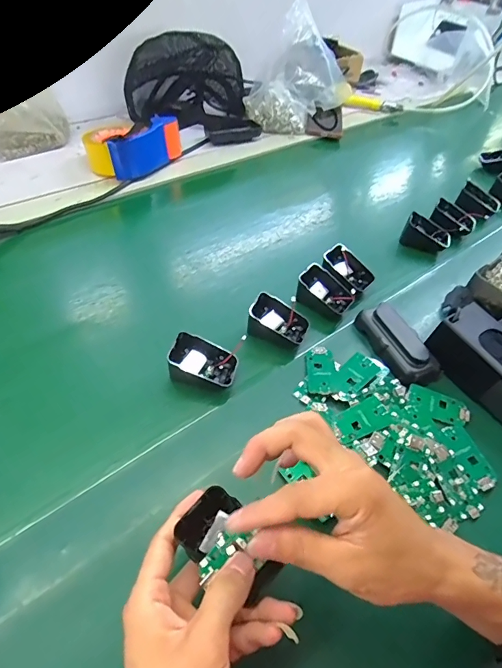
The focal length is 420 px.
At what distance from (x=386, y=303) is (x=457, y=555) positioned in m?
0.30

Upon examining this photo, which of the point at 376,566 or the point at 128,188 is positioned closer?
the point at 376,566

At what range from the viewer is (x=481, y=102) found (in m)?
1.10

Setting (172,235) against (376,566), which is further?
(172,235)

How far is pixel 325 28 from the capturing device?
4.141 ft

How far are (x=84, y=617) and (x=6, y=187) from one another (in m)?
0.62

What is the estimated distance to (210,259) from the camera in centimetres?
57.8

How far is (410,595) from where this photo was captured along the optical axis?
0.24m

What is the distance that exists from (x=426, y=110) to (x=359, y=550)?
3.494ft

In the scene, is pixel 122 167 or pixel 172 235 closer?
pixel 122 167

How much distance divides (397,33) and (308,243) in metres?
1.03

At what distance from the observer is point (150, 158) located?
0.70 m

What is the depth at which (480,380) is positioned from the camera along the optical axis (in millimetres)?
437

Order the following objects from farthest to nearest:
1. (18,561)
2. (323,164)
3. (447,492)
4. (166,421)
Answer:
(323,164), (166,421), (447,492), (18,561)

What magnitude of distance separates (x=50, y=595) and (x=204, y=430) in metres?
0.17

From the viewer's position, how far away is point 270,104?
0.85 metres

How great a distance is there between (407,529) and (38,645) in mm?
252

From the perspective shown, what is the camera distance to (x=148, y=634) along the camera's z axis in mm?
231

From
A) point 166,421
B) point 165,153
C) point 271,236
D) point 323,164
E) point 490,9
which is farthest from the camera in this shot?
point 490,9

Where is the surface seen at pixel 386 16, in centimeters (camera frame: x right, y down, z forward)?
(38.9, -91.0, 119.4)

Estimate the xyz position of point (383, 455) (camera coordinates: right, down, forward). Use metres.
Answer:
(0.123, 0.114, 0.388)

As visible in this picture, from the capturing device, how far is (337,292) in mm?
523

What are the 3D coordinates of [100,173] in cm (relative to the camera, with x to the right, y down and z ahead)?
(-24.2, -25.9, 67.3)
